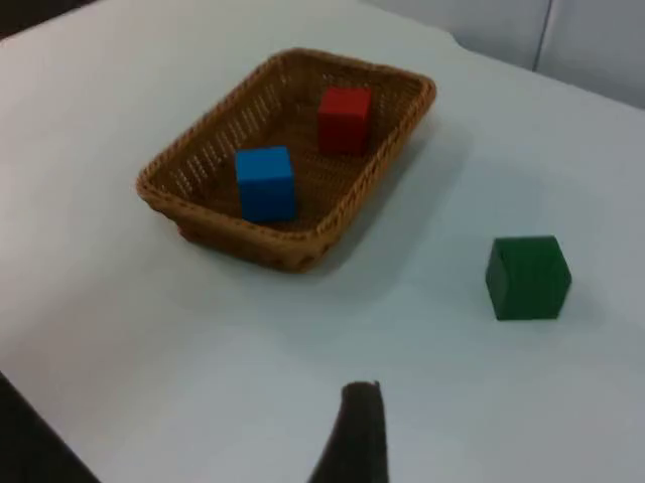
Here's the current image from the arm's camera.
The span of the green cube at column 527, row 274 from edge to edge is 6.9 cm.
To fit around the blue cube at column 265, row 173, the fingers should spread 4.9 cm.
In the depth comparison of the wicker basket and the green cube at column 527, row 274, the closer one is the green cube.
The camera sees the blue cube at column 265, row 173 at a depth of 54.7 cm.
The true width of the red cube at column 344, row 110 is 5.1 cm.
